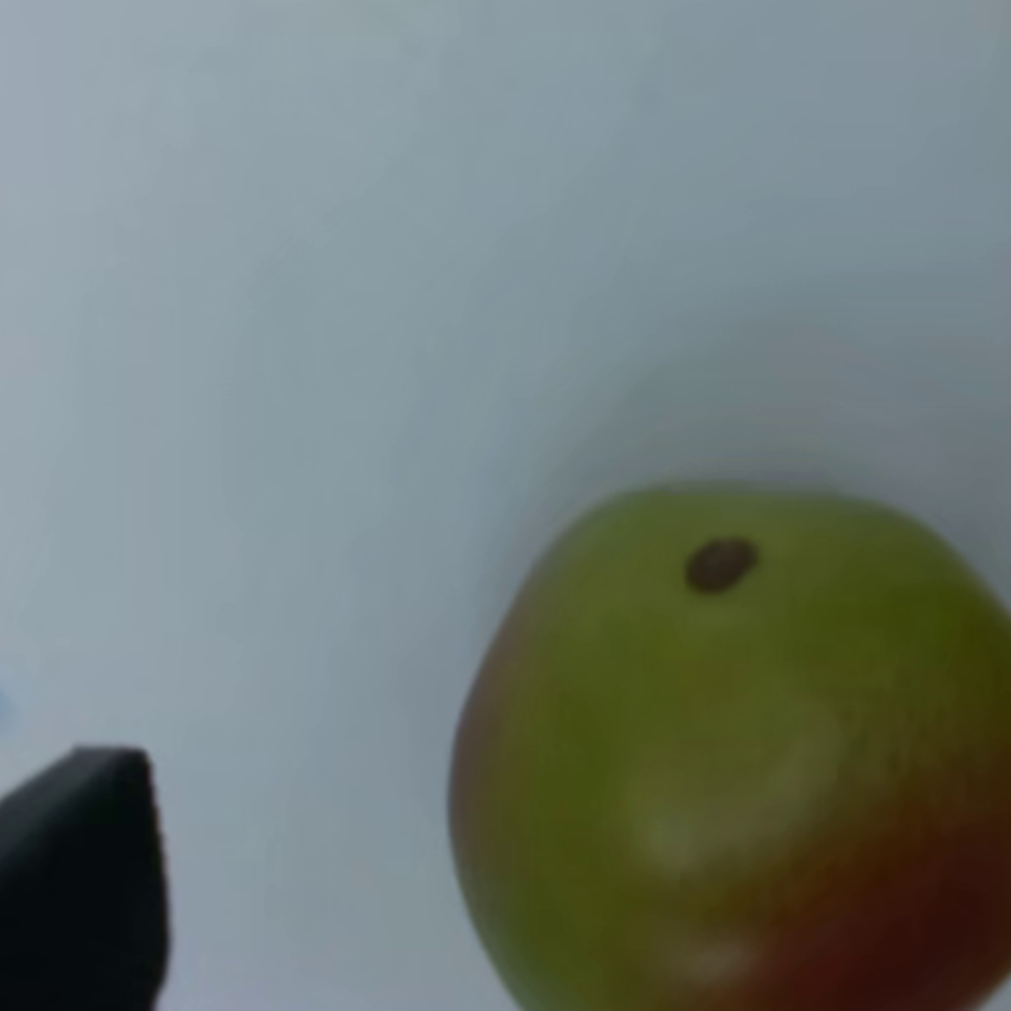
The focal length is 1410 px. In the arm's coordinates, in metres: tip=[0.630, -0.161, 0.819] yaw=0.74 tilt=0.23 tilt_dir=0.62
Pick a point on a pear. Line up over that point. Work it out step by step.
Pear: pixel (763, 751)
Where the gripper would land: (650, 650)
Offset right in the image ~ 0.009 m
Offset up in the image ~ -0.007 m
Image right, in the arm's axes = (cos(yaw), sin(yaw)) = (cos(0.74), sin(0.74)) = (0.738, 0.674)
Image up, in the arm's axes = (-sin(yaw), cos(yaw)) = (-0.674, 0.738)
Move = offset right * image right + offset up * image up = 0.009 * (0.738, 0.674) + (-0.007) * (-0.674, 0.738) = (0.011, 0.001) m
Target = tip + move = (0.630, -0.161) + (0.011, 0.001) = (0.641, -0.160) m
Distance to move = sqrt(0.011**2 + 0.001**2) = 0.011 m
Already lined up (within 0.02 m)? 0.011 < 0.02, so yes
